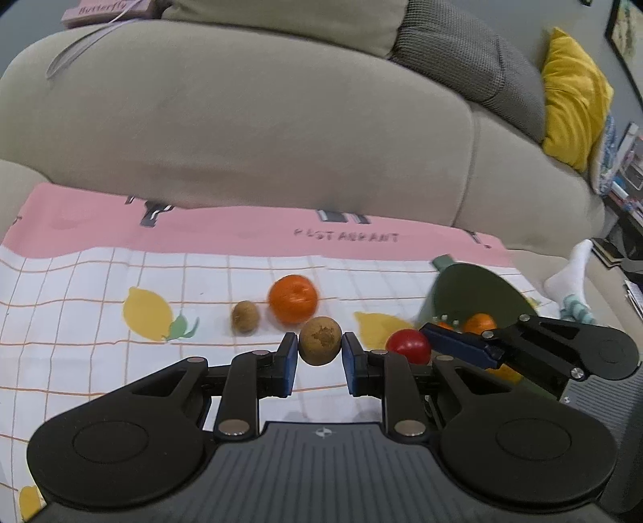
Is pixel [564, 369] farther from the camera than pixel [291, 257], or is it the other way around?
pixel [291, 257]

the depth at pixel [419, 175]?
0.508 m

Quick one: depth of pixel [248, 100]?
0.372 m

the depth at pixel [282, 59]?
0.366 m

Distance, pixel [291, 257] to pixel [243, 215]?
0.100 m

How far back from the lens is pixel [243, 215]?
0.400 m

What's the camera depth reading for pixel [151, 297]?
0.260 m

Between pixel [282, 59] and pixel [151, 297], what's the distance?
0.372 m

